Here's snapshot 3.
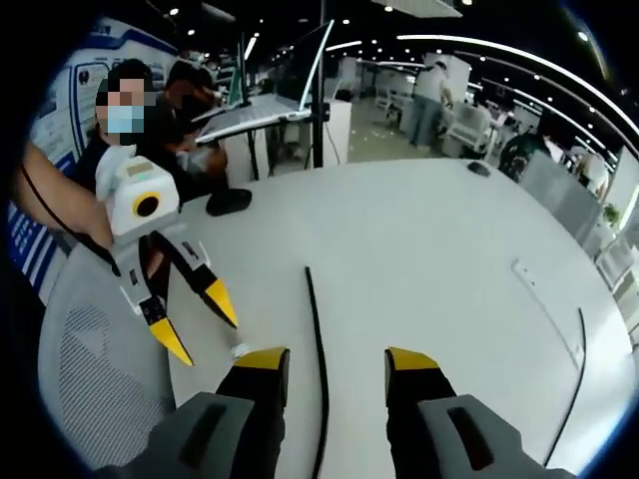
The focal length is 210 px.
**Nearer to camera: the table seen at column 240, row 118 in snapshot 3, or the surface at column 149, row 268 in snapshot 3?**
the surface at column 149, row 268 in snapshot 3

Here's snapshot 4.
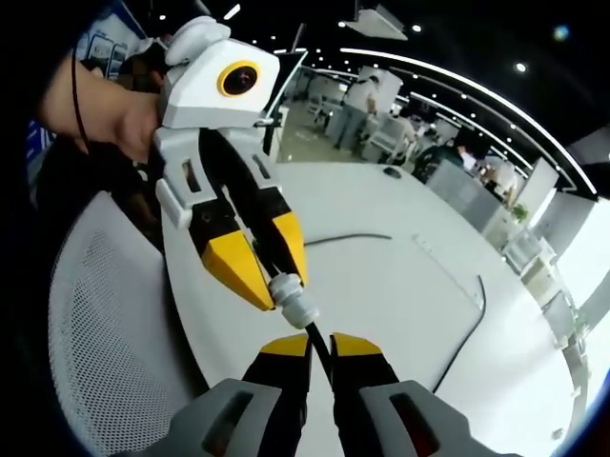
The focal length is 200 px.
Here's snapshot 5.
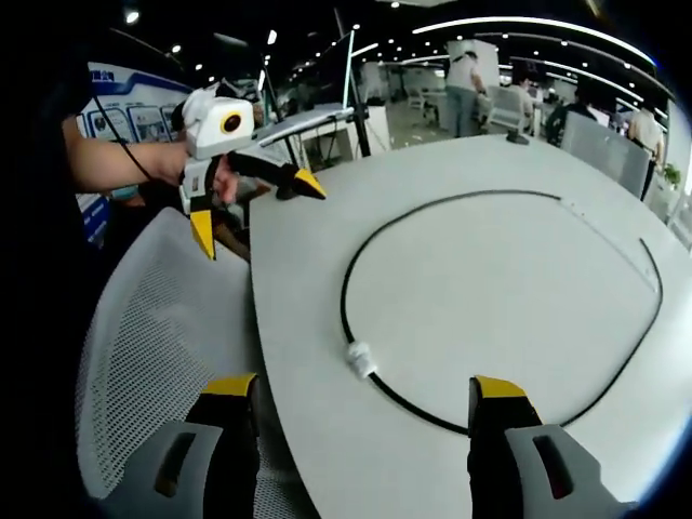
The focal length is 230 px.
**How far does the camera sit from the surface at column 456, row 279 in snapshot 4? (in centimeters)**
45.5 cm

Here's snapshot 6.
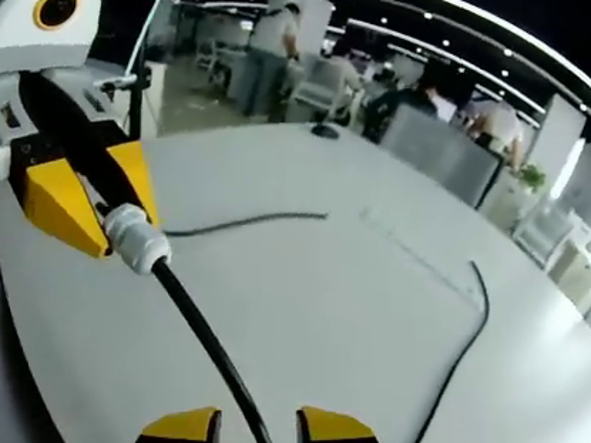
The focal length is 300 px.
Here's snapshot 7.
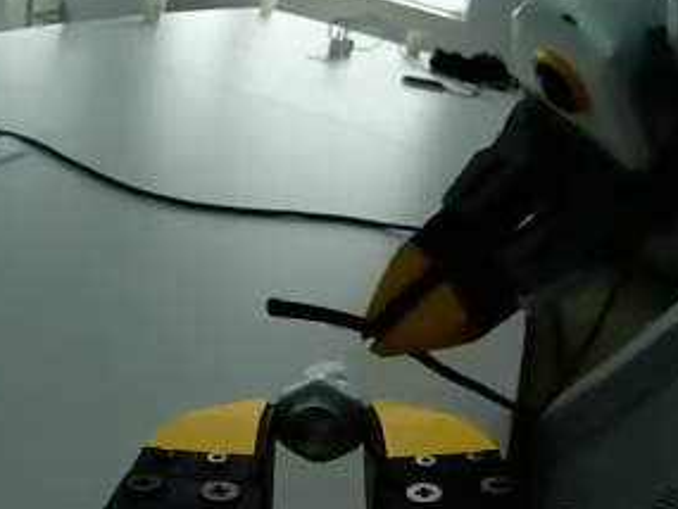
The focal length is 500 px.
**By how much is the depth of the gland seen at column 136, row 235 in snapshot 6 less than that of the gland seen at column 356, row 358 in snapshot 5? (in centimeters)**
8.5 cm

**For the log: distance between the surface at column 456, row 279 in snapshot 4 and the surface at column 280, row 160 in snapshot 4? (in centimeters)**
245.5 cm

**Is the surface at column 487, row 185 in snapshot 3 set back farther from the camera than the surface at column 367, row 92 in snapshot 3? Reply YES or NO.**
NO

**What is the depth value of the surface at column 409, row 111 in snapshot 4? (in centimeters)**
282.0 cm

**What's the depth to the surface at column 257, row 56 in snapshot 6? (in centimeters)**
328.3 cm

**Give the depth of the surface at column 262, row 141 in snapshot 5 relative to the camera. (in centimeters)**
46.1 cm

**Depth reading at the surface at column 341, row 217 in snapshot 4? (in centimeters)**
50.3 cm

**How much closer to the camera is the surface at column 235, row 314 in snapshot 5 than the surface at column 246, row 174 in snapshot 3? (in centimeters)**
130.8 cm

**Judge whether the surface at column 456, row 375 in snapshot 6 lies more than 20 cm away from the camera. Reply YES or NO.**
YES

